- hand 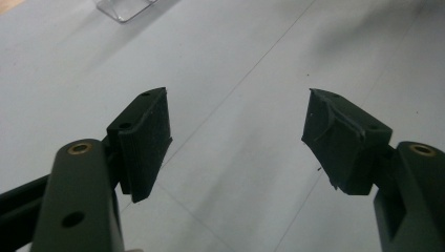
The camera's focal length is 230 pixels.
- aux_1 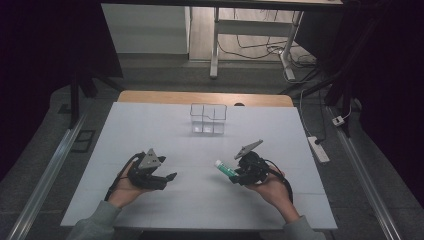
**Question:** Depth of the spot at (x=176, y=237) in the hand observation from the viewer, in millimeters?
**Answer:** 142 millimeters

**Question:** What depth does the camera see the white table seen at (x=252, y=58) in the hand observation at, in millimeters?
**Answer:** 206 millimeters

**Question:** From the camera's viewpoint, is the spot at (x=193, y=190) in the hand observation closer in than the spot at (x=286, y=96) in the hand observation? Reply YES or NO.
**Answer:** YES

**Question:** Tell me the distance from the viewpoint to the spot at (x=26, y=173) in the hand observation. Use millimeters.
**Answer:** 175 millimeters

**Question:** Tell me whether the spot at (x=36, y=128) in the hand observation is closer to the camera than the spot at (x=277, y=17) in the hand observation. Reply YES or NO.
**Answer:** YES

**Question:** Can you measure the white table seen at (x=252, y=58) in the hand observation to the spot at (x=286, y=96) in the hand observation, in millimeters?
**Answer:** 50 millimeters

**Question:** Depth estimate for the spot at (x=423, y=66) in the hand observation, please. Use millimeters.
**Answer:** 186 millimeters

